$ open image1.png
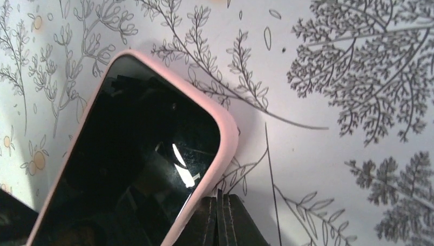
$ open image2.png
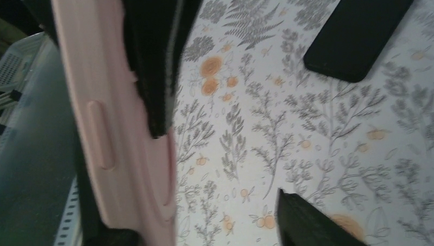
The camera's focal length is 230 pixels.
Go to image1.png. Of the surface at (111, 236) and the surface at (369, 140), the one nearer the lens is the surface at (369, 140).
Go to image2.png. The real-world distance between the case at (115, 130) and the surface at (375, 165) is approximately 0.243m.
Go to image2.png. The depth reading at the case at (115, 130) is 0.060m.
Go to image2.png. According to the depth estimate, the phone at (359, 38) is 0.272m from the camera.
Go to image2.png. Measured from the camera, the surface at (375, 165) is 0.219m away.
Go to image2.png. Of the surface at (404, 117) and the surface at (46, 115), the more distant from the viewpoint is the surface at (46, 115).
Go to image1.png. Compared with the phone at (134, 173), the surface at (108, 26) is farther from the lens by 0.031m.
